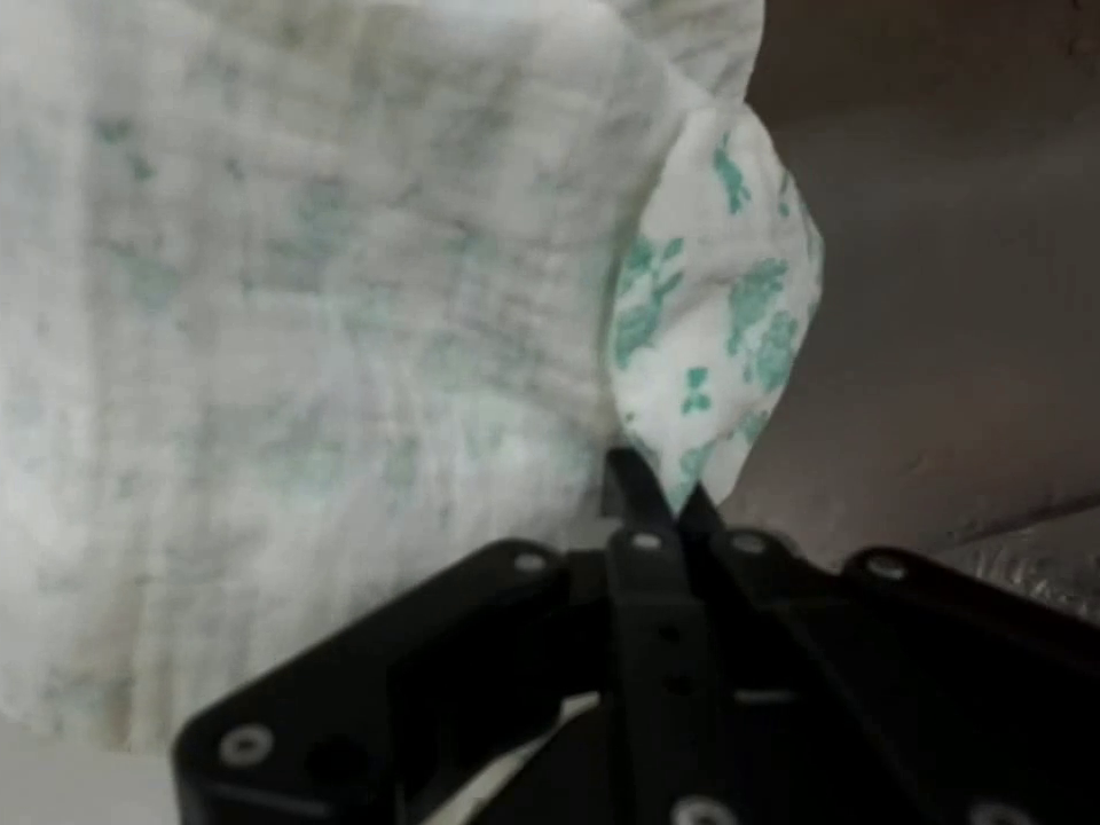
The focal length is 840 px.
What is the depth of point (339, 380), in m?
0.169
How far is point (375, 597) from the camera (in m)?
0.181
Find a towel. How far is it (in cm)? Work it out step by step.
Location: (411, 238)
Opposite edges: (2, 374), (787, 374)
Size in the image = 787 - 2 = 785 px
True size ≈ 14.7 cm
Distance from the camera = focal length × true size / size in the image = 840 × 14.7 / 785 = 15.7 cm
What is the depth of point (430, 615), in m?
0.107
